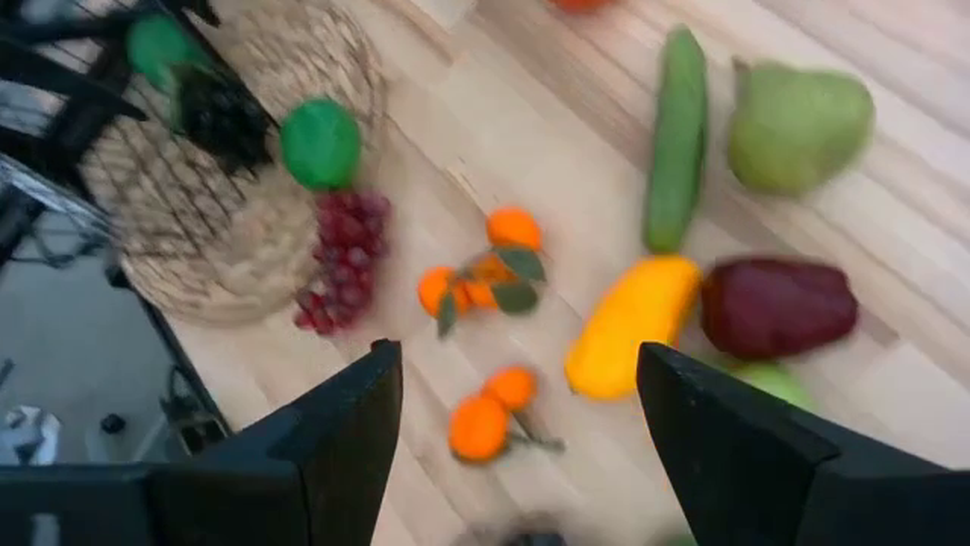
the dark red fruit at x=779, y=304 L-R distance from jaws: right: 0.164m
horizontal and vertical fingertip correction for the pear at x=804, y=119: right: 0.177m, up: 0.042m
the cucumber at x=678, y=126 left or right of hand: right
the yellow squash at x=644, y=305 separation from fingertips: 0.234m
the cucumber at x=678, y=126 forward separation from the fingertips along the gripper's pointing direction: 0.260m
vertical gripper jog to the cucumber at x=678, y=126 in wrist frame: up: 0.034m
